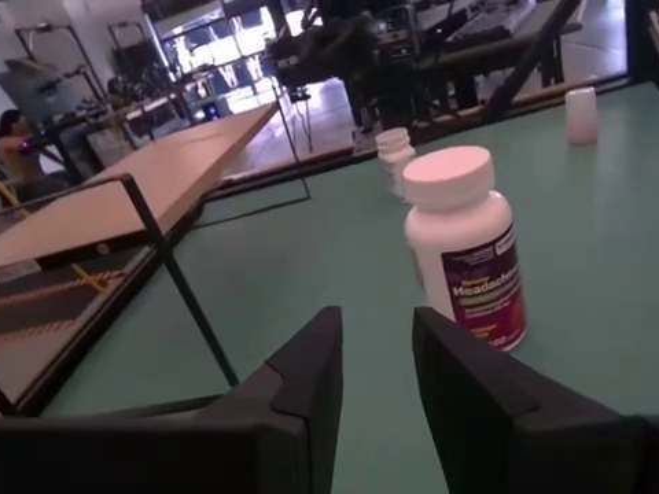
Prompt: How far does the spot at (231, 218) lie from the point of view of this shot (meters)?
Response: Its depth is about 0.73 m.

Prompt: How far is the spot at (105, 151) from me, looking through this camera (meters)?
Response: Looks like 3.88 m.

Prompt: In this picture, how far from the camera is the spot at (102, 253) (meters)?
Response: Depth: 0.29 m.

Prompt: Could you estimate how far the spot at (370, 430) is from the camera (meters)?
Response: I'd say 0.28 m.

